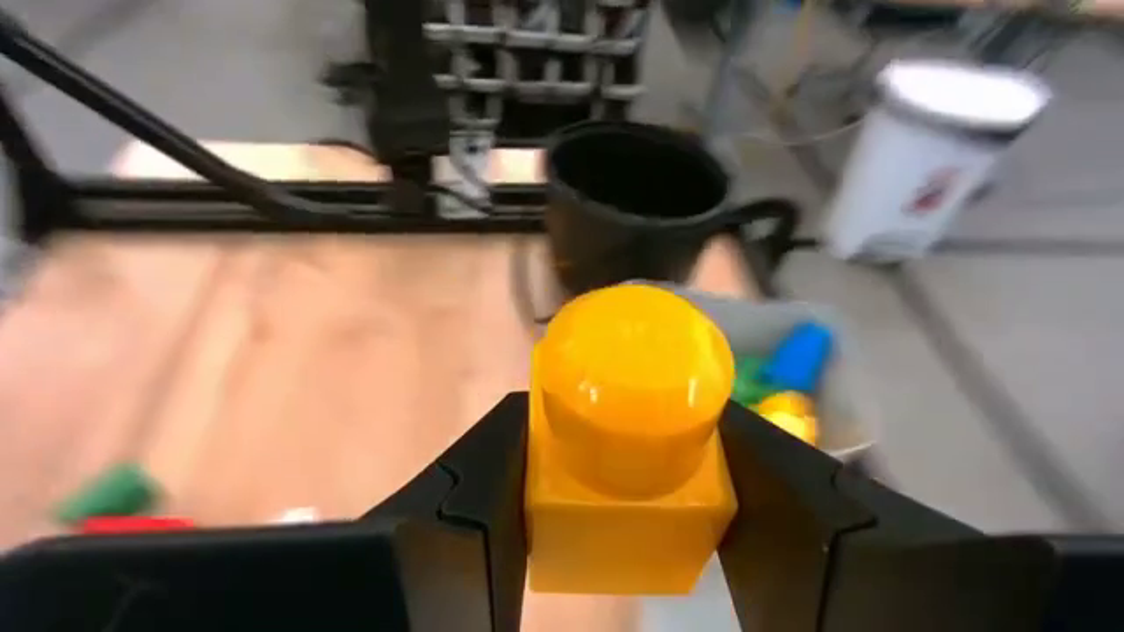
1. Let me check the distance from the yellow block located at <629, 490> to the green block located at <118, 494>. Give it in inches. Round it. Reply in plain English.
About 17 inches.
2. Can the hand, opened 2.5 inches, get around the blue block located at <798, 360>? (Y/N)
Y
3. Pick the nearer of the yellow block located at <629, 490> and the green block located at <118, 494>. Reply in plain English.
The yellow block is the nearer one.
